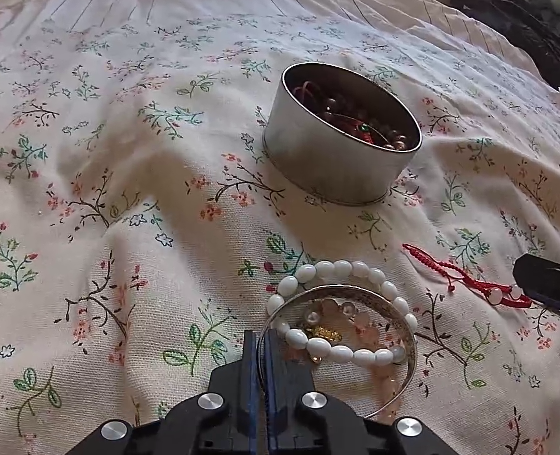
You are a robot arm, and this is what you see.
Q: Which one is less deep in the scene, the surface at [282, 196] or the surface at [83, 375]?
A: surface at [83, 375]
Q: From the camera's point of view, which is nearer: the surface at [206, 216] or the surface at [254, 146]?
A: surface at [206, 216]
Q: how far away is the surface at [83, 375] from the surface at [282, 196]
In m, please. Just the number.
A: 0.140
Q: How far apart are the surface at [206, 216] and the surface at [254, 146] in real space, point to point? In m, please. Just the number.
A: 0.072
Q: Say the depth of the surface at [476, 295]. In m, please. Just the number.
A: 0.151
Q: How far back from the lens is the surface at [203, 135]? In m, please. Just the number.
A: 0.183
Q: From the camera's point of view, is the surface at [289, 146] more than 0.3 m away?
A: No.
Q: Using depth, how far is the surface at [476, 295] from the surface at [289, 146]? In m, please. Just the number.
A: 0.141
